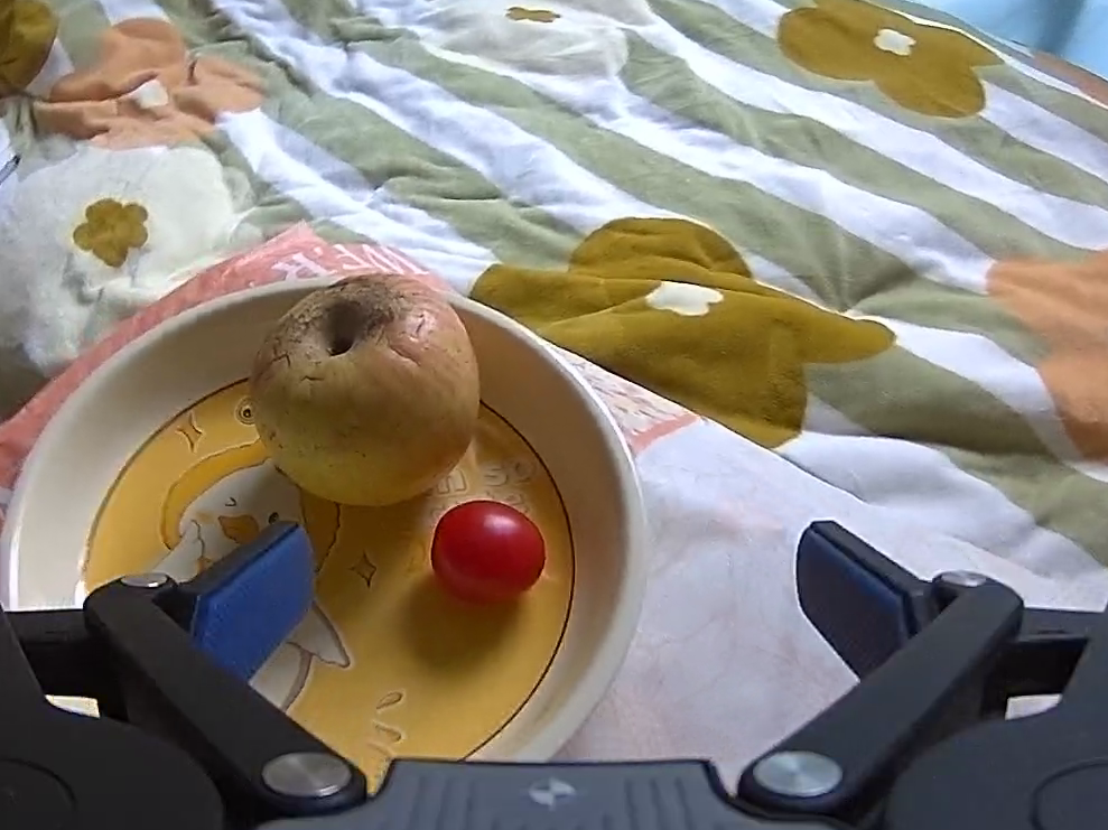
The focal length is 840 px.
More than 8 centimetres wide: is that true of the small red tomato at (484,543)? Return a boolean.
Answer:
False
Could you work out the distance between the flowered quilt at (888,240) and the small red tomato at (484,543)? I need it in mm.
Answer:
563 millimetres
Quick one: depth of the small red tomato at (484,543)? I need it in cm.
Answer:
23.7 centimetres
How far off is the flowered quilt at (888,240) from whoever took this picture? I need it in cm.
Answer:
68.1 centimetres
